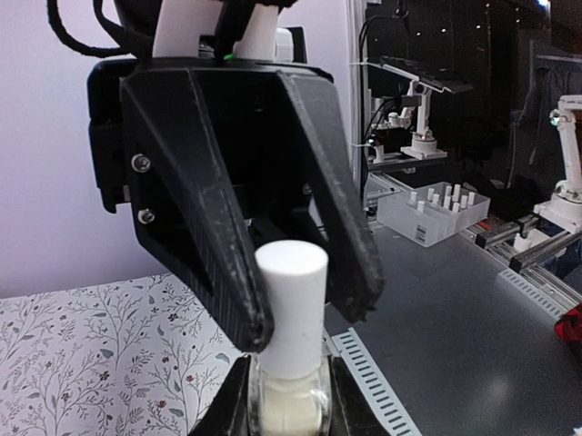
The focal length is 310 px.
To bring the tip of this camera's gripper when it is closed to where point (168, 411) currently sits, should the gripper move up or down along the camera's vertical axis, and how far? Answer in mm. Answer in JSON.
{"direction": "down", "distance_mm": 205}

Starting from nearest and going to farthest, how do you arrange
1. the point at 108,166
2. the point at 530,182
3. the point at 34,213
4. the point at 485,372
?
the point at 108,166
the point at 485,372
the point at 34,213
the point at 530,182

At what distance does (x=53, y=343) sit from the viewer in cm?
41.8

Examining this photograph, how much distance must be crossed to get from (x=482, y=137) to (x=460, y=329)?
3532 mm

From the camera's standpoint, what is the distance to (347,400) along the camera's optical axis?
0.066m

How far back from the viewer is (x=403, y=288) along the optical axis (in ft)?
1.711

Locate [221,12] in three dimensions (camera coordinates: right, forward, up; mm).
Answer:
(-26, 101, 78)

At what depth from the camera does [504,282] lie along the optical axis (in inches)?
19.27

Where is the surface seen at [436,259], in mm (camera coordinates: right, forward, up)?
(307, 589, -94)

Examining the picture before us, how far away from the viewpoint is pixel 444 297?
19.03 inches

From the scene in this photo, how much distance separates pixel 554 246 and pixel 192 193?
800mm

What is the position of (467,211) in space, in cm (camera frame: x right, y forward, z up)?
(43.4, 66.5, 0.7)

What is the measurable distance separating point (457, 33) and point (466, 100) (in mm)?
819

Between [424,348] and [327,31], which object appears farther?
[327,31]

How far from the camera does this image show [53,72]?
17.66 inches

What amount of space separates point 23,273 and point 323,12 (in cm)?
93.2

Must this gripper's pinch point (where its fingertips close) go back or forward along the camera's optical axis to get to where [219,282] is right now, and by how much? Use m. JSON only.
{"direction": "back", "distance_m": 0.033}

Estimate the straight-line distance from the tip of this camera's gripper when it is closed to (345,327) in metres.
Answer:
0.389

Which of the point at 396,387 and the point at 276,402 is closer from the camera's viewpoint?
the point at 276,402

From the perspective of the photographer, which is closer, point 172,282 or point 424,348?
point 424,348

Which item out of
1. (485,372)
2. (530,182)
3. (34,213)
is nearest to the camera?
(485,372)

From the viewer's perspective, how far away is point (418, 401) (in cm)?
31.7

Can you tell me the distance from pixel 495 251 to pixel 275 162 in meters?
0.670

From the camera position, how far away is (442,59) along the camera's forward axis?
291.9 cm

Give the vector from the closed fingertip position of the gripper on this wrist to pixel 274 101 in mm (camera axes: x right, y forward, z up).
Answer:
(-5, 16, 93)

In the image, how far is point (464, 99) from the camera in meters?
3.055

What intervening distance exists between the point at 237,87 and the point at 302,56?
1.224 ft
